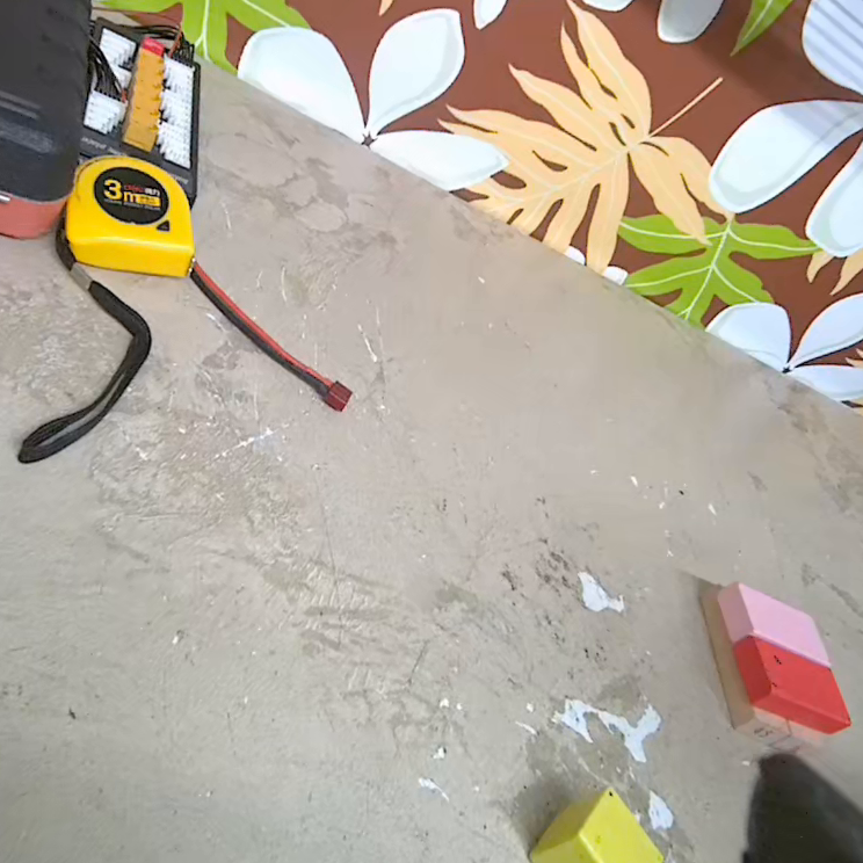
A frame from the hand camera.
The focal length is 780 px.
Hey, how wide's the yellow tape measure seen at (124,207)? A rough figure will do. 55 mm
Range to the yellow brick seen at (595,858)? A rough figure will do. 274 mm
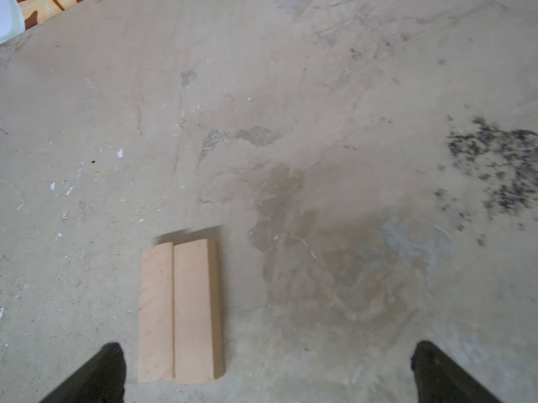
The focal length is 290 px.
Hey, how wide's the tan plank seen at (197,306)? A rough figure will do. 28 mm
Range to the tan plank seen at (197,306)? A rough figure will do. 177 mm
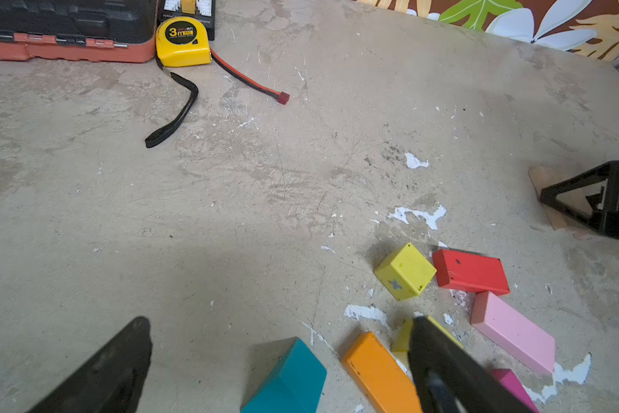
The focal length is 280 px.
Hey, how wide's the pink wooden brick seen at (495,318)? A rough figure will do. 32 mm
Range to the pink wooden brick seen at (495,318)? A rough figure will do. 229 mm
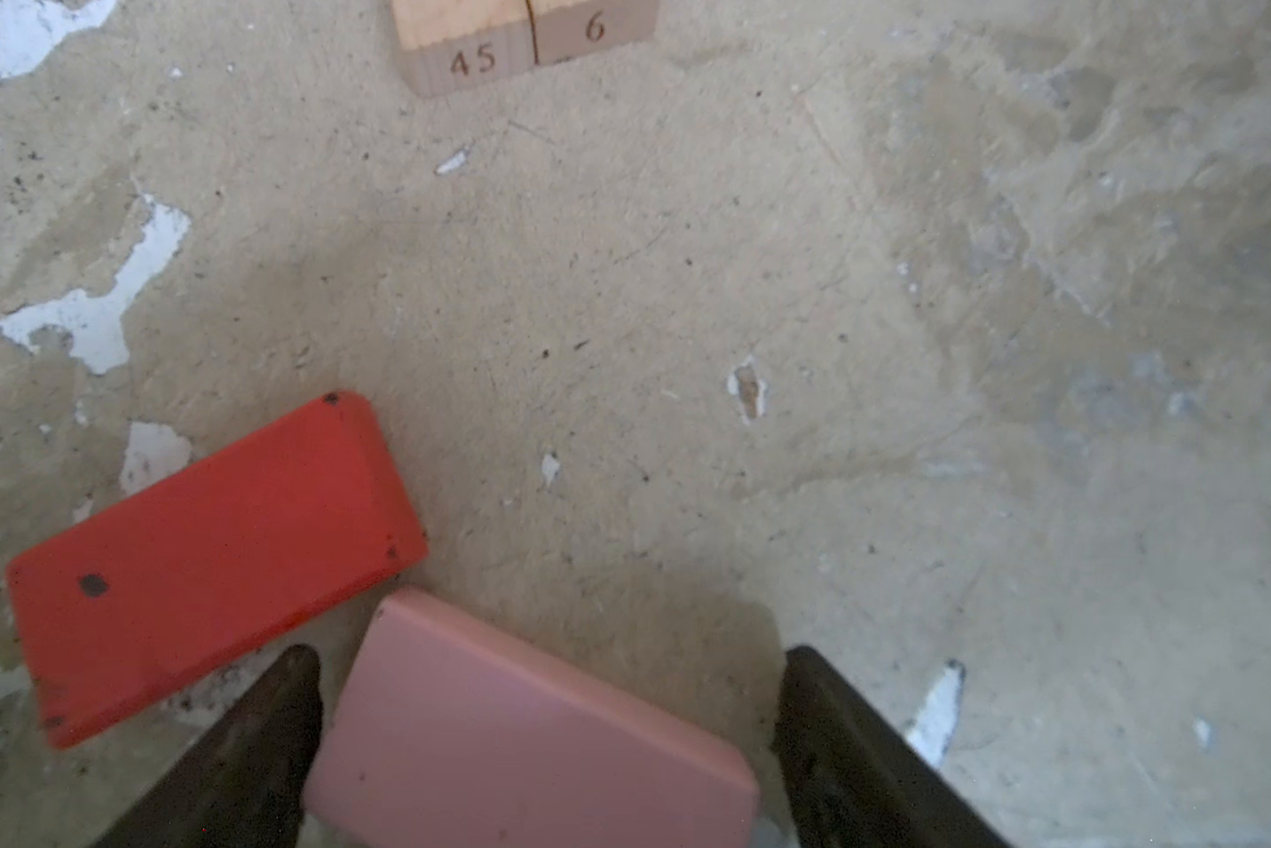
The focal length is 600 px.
Hey, how wide's the red wooden brick seen at (282,525)? A rough figure will do. 29 mm
Range to the red wooden brick seen at (282,525)? A rough figure will do. 94 mm
